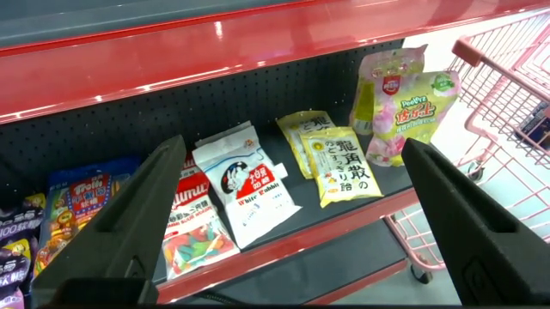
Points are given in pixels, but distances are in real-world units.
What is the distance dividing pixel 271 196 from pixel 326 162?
5.63 inches

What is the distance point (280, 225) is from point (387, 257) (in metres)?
0.551

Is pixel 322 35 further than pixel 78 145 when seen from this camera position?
No

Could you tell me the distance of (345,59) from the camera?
670 millimetres

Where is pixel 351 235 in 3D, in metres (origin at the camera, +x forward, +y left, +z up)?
(0.939, -0.260, -0.255)

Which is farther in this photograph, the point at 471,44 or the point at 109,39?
the point at 471,44

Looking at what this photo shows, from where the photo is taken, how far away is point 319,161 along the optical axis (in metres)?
0.597

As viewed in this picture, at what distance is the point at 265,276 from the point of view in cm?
85.5

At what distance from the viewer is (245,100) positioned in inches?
25.00

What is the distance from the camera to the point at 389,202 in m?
0.592

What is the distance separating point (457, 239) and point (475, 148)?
1210mm

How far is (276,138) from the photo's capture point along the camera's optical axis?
66.6cm

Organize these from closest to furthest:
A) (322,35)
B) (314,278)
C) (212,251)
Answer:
(322,35), (212,251), (314,278)

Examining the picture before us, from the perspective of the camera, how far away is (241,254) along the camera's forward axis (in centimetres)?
50.1

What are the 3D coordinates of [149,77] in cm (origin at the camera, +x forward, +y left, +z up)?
(18.5, 8.3, 5.4)

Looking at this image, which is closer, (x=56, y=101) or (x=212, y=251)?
(x=56, y=101)

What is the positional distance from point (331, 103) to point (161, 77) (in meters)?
0.608

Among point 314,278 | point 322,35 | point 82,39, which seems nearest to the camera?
point 82,39

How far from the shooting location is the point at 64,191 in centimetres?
53.8

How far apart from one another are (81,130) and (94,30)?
0.449 metres

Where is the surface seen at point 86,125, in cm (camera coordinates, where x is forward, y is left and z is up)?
(53.4, 36.0, 6.5)

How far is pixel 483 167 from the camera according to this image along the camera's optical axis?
111.8 cm

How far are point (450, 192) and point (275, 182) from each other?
465 mm
